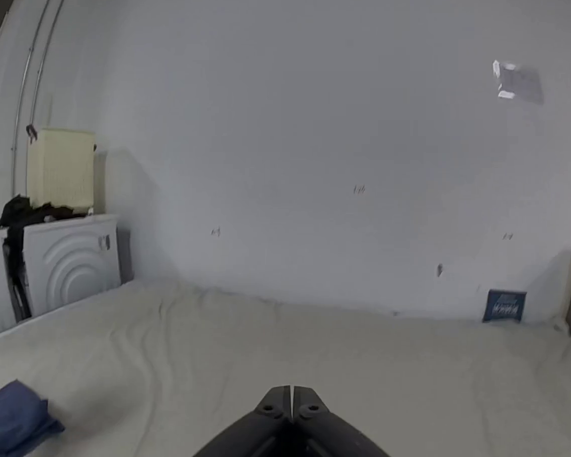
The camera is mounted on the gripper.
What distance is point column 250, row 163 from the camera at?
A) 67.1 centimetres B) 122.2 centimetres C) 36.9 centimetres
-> B)
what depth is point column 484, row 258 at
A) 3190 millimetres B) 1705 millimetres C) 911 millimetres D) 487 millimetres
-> C)
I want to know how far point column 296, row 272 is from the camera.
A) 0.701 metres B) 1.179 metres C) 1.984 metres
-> B)
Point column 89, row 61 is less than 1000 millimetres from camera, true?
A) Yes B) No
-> B)
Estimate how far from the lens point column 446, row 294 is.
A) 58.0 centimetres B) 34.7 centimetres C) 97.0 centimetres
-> C)
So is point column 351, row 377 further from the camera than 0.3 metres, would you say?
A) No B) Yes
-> B)
